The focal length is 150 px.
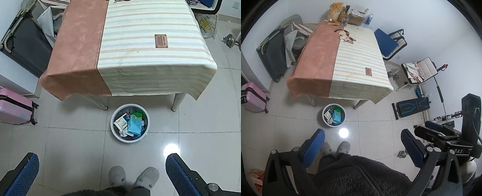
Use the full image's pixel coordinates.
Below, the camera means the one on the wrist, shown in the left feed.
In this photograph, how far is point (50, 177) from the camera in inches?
45.10

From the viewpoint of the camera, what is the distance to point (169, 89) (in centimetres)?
70.6

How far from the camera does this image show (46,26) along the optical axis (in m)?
1.210

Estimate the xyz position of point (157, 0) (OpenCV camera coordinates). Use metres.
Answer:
(0.208, -0.510, 0.670)

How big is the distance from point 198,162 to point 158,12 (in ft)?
3.358

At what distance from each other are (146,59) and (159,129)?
716 mm

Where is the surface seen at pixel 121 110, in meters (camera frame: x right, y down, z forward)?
(0.010, 0.080, 1.007)

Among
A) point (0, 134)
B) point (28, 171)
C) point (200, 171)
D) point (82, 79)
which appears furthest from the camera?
point (0, 134)

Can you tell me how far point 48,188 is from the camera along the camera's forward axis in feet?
3.651

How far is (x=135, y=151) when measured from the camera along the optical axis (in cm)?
110.3

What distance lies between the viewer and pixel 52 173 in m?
1.160

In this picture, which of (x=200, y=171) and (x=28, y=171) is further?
(x=200, y=171)

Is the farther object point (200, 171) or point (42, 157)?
point (42, 157)

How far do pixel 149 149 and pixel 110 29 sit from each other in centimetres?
86.0

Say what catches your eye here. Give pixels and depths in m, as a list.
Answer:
- bin (130, 123): 0.953 m

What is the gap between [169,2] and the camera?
0.651m

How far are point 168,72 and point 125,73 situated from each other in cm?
16.9

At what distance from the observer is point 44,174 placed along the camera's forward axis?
1.167 metres
